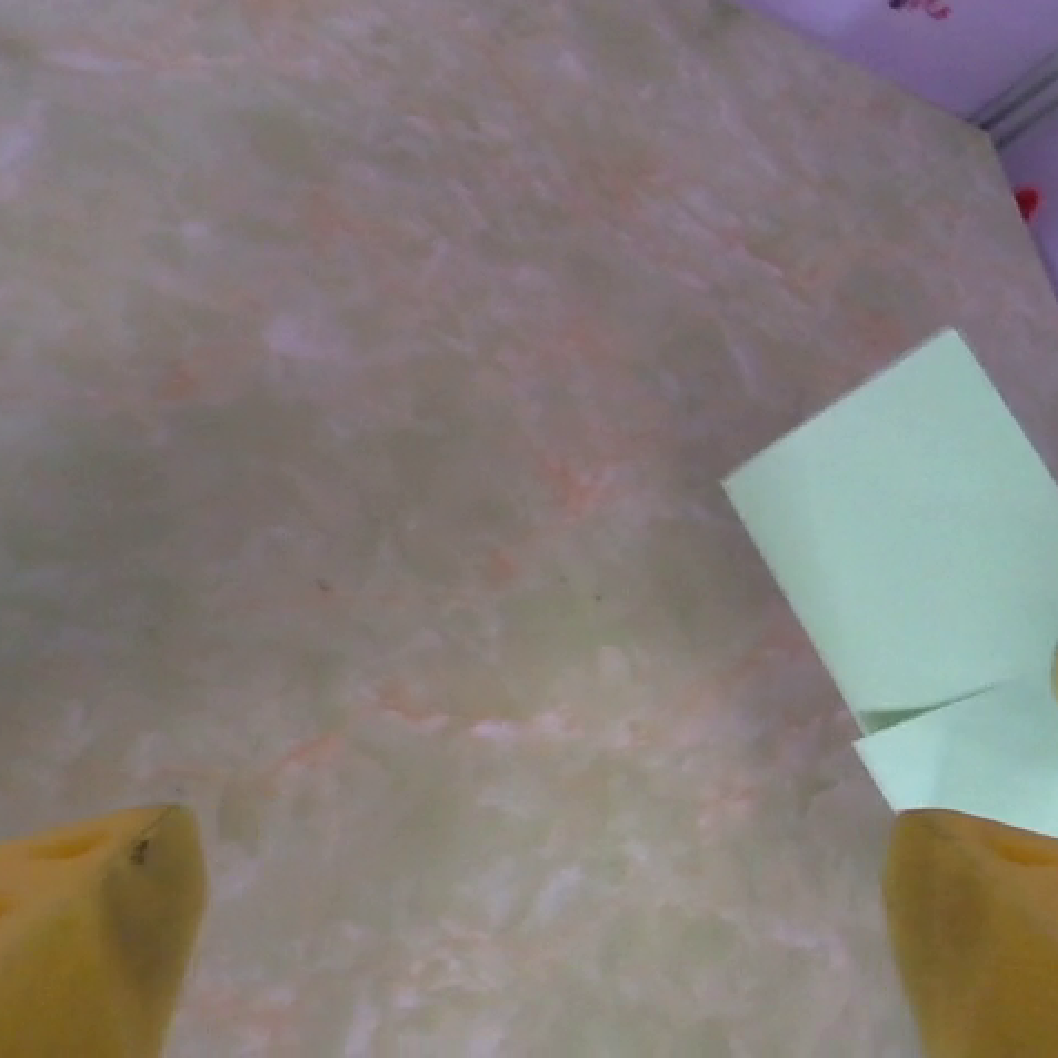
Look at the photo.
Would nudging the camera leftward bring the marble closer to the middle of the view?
yes
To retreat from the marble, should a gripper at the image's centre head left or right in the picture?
right
